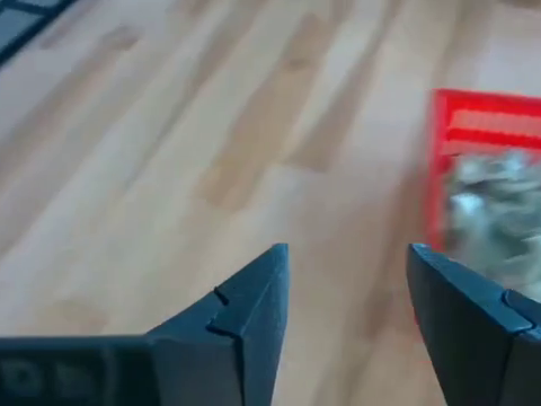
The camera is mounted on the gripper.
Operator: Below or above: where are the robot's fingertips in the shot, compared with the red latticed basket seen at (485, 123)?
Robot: below
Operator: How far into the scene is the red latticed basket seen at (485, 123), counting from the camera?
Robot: 23.3 cm
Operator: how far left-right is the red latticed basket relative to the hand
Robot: 9.4 cm right
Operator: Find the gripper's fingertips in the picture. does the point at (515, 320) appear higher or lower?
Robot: lower
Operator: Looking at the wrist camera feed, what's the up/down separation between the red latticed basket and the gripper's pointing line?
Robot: 2.0 cm up
